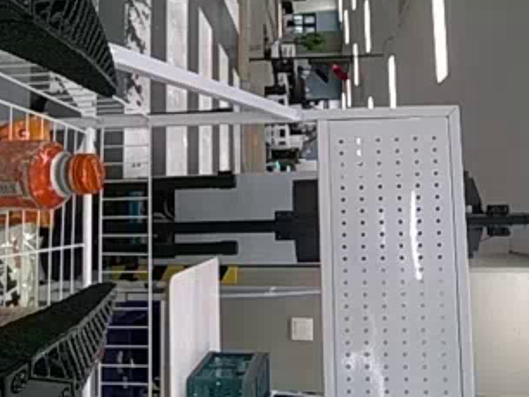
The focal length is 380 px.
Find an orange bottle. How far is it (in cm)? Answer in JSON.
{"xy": [11, 175], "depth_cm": 31.9}
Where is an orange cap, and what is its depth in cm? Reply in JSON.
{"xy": [85, 164], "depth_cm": 33.2}
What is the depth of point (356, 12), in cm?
634.3
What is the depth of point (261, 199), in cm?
229.3
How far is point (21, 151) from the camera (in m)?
0.326
